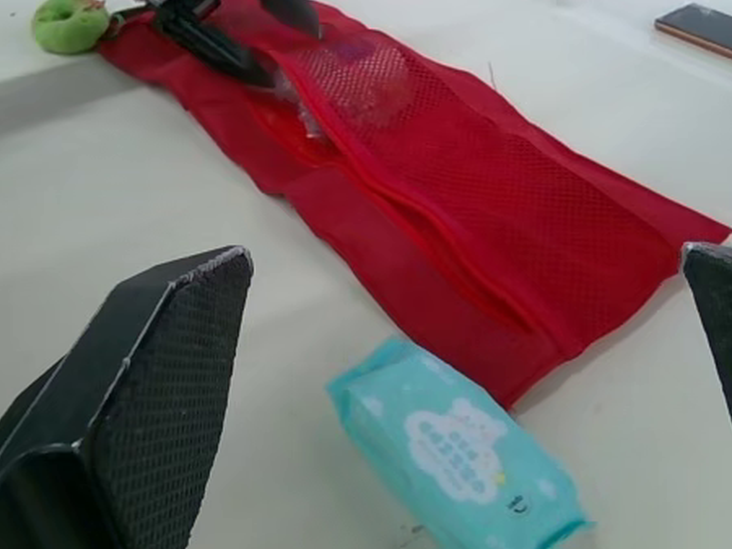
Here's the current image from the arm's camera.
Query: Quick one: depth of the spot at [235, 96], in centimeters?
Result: 39.8 centimeters
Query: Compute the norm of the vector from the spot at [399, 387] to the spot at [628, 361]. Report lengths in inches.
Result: 4.1 inches
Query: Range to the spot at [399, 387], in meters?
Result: 0.235 meters
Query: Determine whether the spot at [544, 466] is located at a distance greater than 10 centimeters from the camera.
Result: yep
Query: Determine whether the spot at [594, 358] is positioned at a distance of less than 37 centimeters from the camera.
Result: yep
